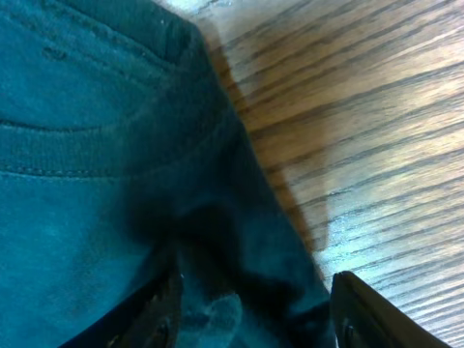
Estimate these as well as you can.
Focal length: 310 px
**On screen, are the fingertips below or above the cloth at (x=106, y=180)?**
In the picture, the fingertips are below the cloth at (x=106, y=180).

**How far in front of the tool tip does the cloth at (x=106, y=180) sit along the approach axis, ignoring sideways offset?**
Close to 0.4 inches.

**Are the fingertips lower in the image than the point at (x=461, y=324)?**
No.

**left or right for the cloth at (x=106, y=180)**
I'm going with left.

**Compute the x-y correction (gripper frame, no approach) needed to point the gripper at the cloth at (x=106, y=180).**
Go 1.7 inches to the left and 1.2 inches up.

